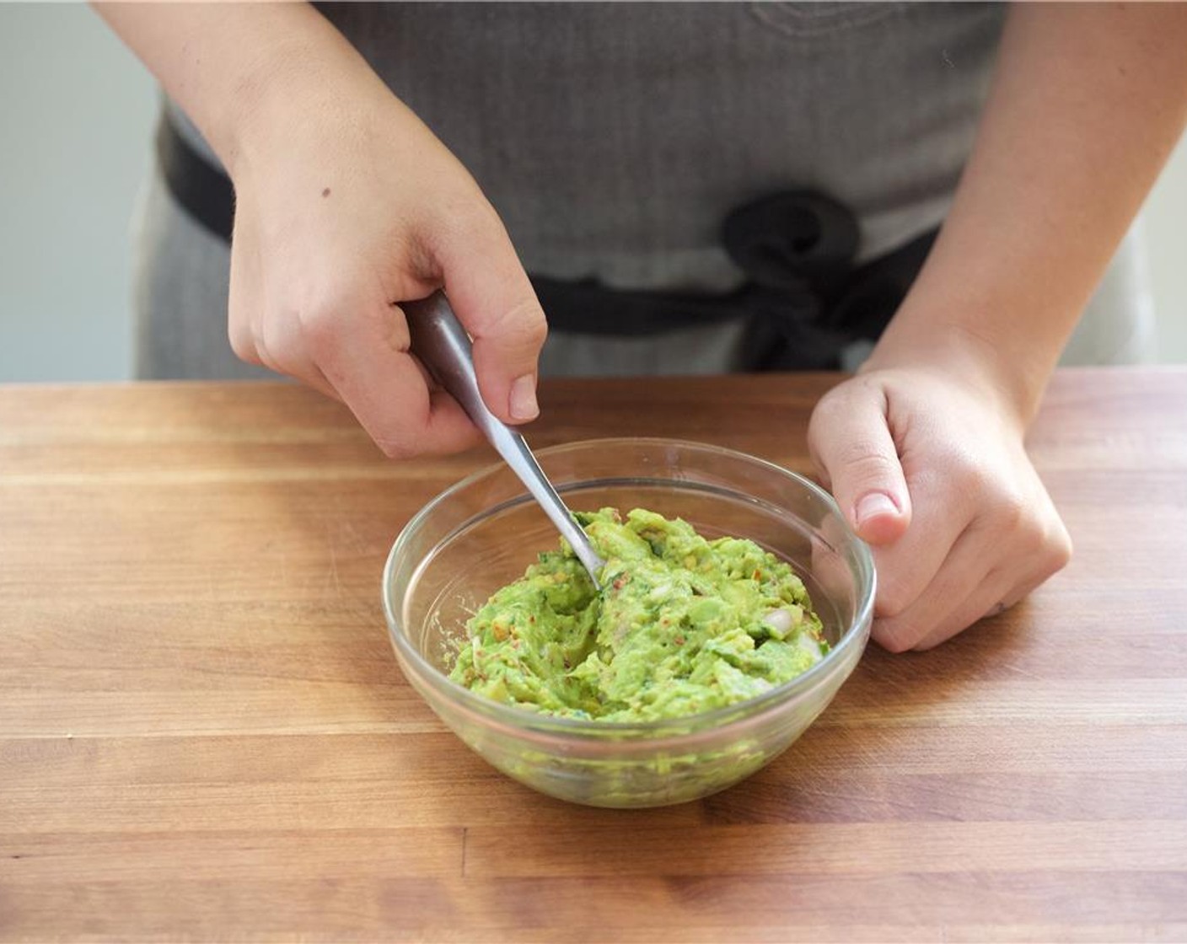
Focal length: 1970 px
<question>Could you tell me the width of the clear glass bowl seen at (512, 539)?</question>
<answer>The width of the clear glass bowl seen at (512, 539) is 0.166 metres.</answer>
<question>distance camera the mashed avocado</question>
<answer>The z-distance from the camera to the mashed avocado is 0.630 metres.</answer>
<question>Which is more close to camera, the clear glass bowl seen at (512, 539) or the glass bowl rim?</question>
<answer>The clear glass bowl seen at (512, 539) and the glass bowl rim differ in depth, and the closer of them is the glass bowl rim.</answer>
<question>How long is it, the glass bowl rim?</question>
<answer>The longest side of the glass bowl rim is approximately 0.145 metres.</answer>
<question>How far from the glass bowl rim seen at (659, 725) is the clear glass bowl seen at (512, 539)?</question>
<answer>Between the clear glass bowl seen at (512, 539) and the glass bowl rim seen at (659, 725), the distance is 0.160 metres.</answer>
